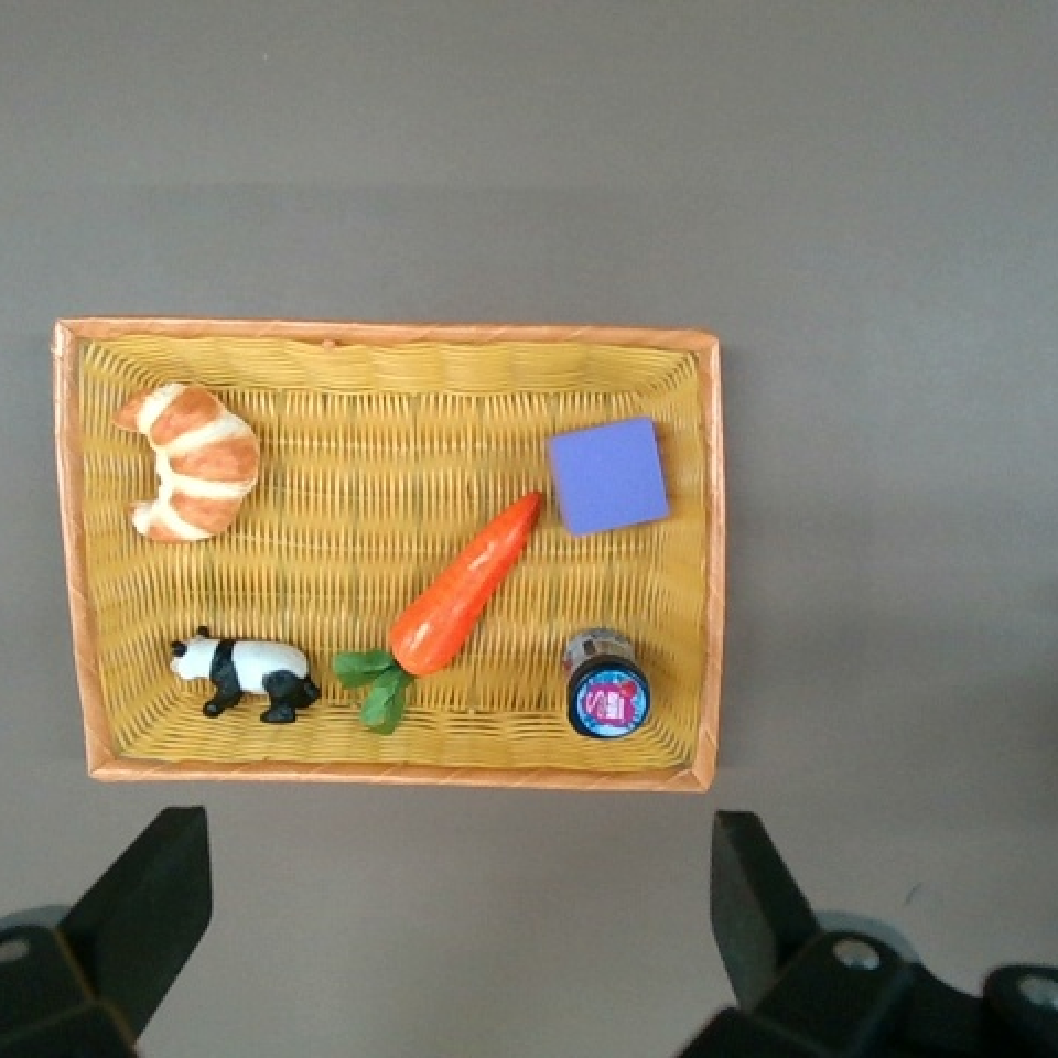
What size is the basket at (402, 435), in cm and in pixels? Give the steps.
True size ≈ 39.4 cm
Edge pixels: (67, 547), (722, 560)
Apparent size = √((722 - 67)² + (560 - 547)²) = 655 px
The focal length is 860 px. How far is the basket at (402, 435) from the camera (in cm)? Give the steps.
Depth = focal length × true size / apparent size = 860 × 39.4 / 655 = 51.7 cm
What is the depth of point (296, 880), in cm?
60.9
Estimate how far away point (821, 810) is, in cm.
60.4
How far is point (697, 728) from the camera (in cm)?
53.0
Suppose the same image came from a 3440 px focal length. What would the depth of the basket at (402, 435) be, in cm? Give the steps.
Depth = focal length × true size / apparent size = 3440 × 39.4 / 655 = 206.9 cm
